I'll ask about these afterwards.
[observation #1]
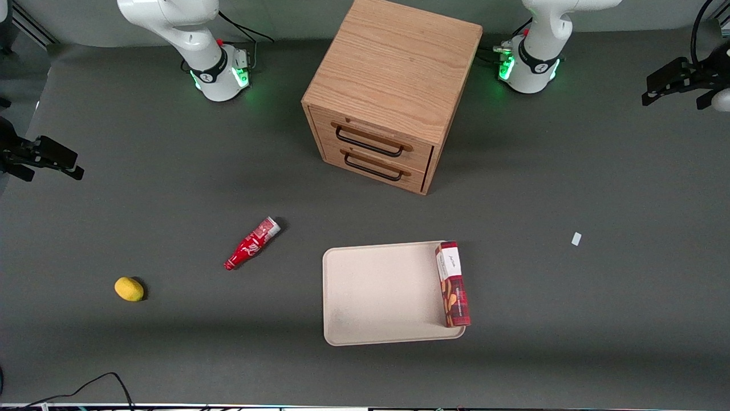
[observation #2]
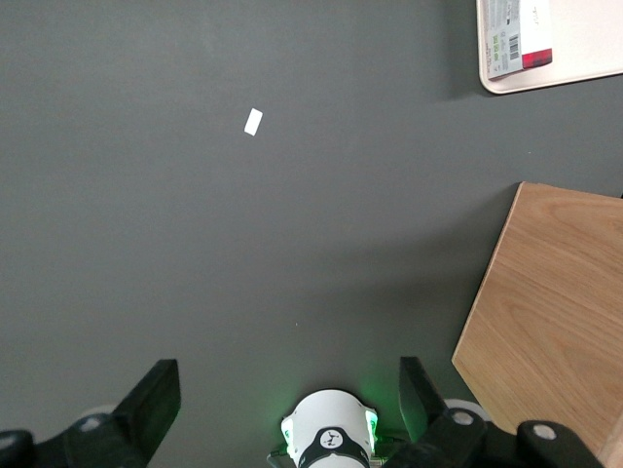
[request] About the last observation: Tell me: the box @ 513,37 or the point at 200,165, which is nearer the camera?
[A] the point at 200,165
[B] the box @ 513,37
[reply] [B] the box @ 513,37
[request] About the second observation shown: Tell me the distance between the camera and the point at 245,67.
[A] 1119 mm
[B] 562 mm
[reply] [B] 562 mm
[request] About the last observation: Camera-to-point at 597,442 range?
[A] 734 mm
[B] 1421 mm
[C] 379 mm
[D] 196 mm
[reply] [C] 379 mm
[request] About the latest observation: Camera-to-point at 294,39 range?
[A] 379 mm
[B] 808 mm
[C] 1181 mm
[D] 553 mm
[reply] [D] 553 mm
